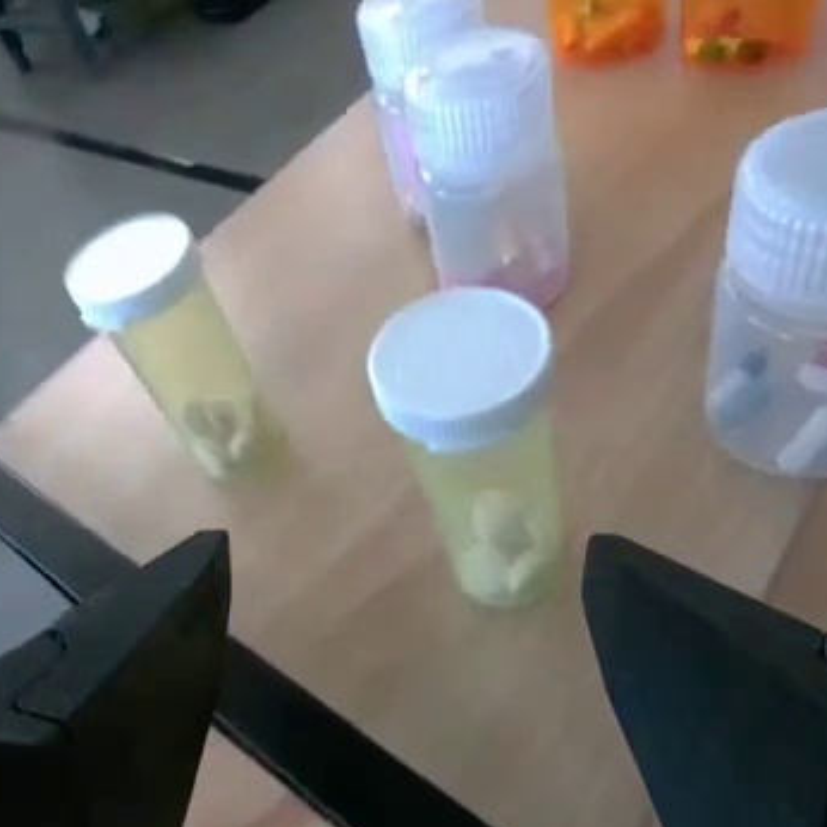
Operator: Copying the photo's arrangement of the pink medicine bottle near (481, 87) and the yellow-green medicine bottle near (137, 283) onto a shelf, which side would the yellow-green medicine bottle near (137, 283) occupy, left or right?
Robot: left
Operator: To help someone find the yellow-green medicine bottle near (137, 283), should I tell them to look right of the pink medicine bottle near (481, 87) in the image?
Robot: no
